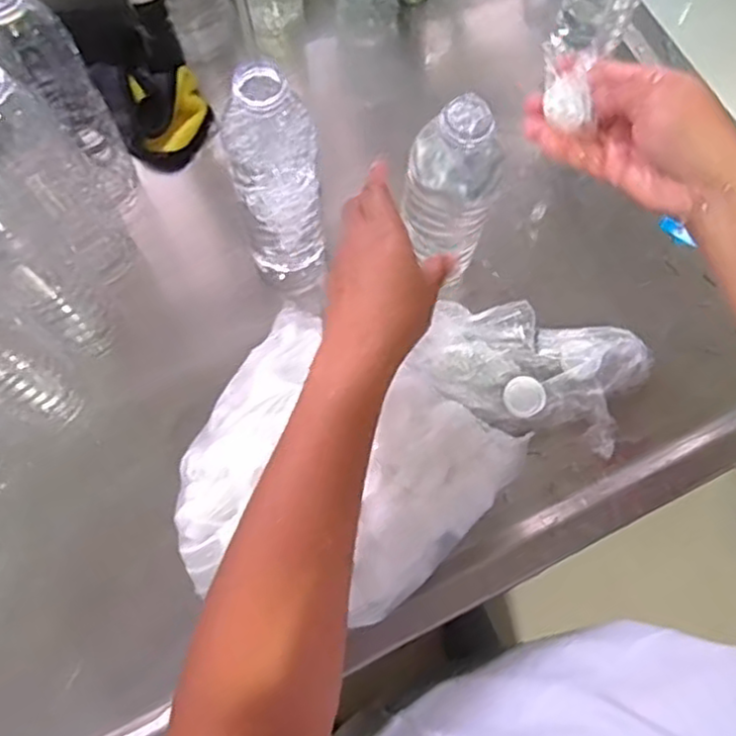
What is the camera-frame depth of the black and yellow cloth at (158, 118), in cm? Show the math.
Edges: (88, 68), (192, 160)
Physical size across the line of sight ≈ 12.3 cm
Apparent size = sqrt((192 - 88)^2 + (160 - 68)^2) = 139 px
Focal length ≈ 700 px
Depth = focal length * physical size / apparent size = 700 * 12.3 / 139 = 61.9 cm
